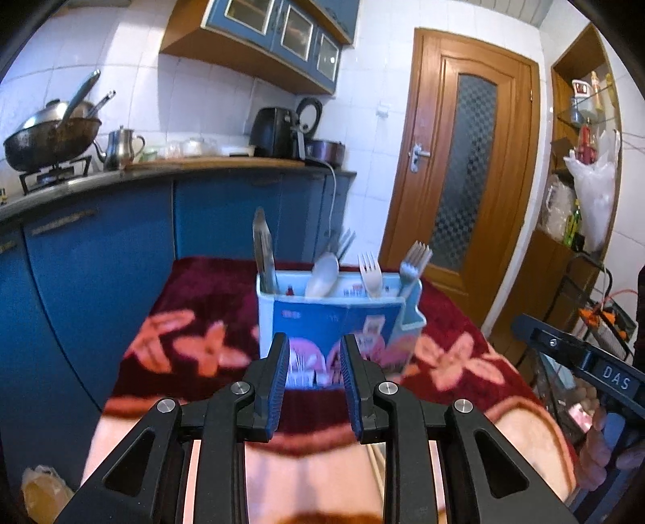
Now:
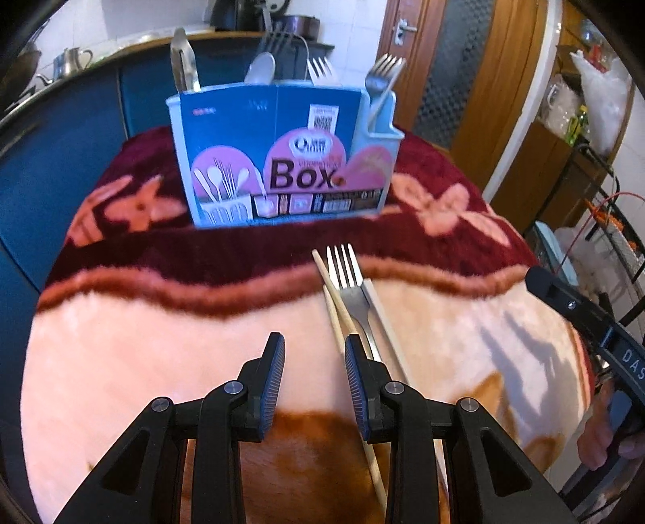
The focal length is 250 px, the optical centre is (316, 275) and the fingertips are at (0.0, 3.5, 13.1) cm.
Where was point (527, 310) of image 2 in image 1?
[514, 432]
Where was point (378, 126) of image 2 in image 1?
[408, 312]
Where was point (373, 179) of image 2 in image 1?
[401, 356]
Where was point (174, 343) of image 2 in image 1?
[262, 472]
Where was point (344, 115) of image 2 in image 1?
[387, 320]
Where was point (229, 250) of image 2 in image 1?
[297, 409]
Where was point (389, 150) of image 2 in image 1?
[415, 336]
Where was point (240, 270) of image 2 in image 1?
[307, 425]
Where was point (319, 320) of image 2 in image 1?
[362, 461]
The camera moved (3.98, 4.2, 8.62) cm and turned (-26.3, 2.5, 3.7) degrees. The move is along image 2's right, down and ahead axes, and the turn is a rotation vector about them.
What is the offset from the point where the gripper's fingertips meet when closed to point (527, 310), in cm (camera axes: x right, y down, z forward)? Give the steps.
Match in image 1: (514, 432)
Lens distortion: too large to triangulate
Depth ≈ 17.9 cm
Right of the camera ≈ 20.8 cm
Down from the camera ≈ 3.5 cm
From the fingertips = (right, down, depth) - fingertips = (20.8, 3.5, 17.9) - (0.0, 3.5, 13.1) = (20.8, 0.0, 4.8) cm
Would the fingertips close on that exact spot? no
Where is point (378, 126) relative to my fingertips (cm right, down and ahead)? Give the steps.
Match in image 1: (408, 312)
Lens distortion: too large to triangulate
Depth ≈ 21.1 cm
Right of the camera ≈ 6.2 cm
Down from the camera ≈ -14.9 cm
From the fingertips = (right, down, depth) - fingertips = (6.2, -14.9, 21.1) - (0.0, 3.5, 13.1) = (6.2, -18.4, 8.0) cm
Would the fingertips close on that exact spot? no
